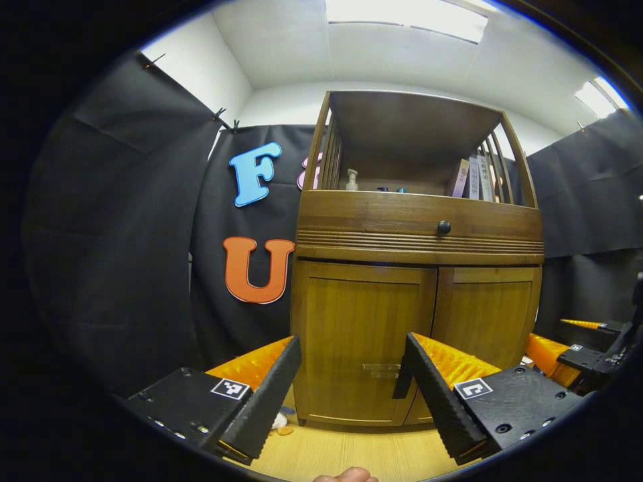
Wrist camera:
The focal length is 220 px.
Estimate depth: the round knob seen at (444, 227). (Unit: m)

0.331

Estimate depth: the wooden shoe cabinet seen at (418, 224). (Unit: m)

0.351

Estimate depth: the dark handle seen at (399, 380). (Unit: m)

0.318

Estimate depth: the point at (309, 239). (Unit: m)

0.385

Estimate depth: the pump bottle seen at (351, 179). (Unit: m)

0.732

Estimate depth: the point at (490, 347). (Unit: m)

0.292

